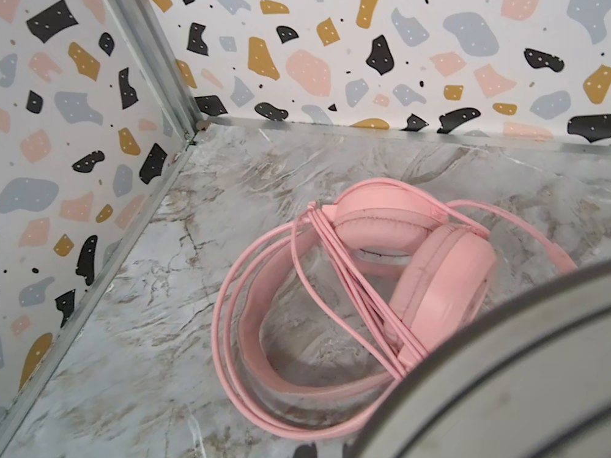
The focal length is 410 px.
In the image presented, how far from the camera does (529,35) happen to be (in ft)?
1.298

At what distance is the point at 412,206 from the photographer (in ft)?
1.005

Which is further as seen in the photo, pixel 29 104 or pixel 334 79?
pixel 334 79

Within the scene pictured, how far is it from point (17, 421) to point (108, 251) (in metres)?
0.203

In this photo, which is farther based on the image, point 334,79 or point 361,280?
point 334,79

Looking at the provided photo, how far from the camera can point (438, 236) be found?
0.283 meters

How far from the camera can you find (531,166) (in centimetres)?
42.6

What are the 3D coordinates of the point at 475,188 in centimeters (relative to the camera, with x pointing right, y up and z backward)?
(18.2, 4.0, -42.5)

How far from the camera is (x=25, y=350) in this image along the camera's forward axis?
18.06 inches

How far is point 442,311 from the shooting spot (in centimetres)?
26.3

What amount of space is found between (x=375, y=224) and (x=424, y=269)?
2.18 inches

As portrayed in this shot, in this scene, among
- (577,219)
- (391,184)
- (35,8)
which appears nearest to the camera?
(391,184)

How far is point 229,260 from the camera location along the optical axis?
1.436 feet

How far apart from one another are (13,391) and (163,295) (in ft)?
0.610

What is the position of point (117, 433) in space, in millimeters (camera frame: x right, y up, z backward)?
(-156, -161, -356)

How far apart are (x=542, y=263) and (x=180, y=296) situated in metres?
0.348

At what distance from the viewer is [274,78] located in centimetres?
53.7

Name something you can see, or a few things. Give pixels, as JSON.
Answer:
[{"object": "pink headset", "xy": [391, 284]}]
